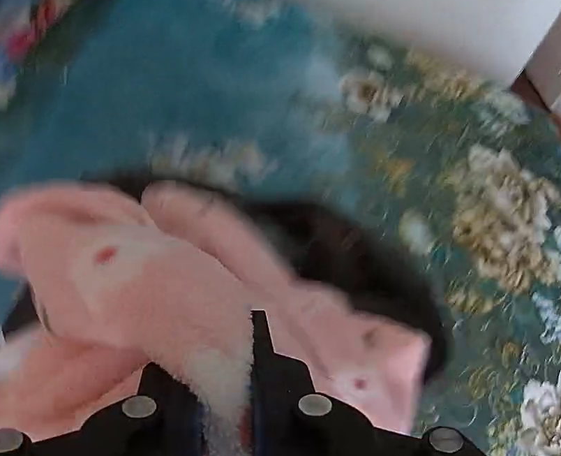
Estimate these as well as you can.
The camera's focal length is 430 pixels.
Along the viewing direction, how far away is point (140, 439)? Answer: The depth is 0.076 m.
Distance of point (380, 179) from the lens? Answer: That's 0.788 m.
How much distance separates the camera from point (92, 43)? Answer: Its depth is about 0.766 m.
How far off is point (245, 73) from whoever took this picture? Answer: Estimated at 0.839 m.
So how far is point (380, 179) from point (241, 169)? Answer: The distance is about 0.269 m.
Tell me how far into the scene point (250, 114) sits, measured from the camera. Answer: Roughly 0.776 m.
Camera distance of point (241, 169)? Answer: Maybe 0.697 m.
How far off is point (92, 43) from point (245, 73)? Answer: Around 0.328 m, point to point.
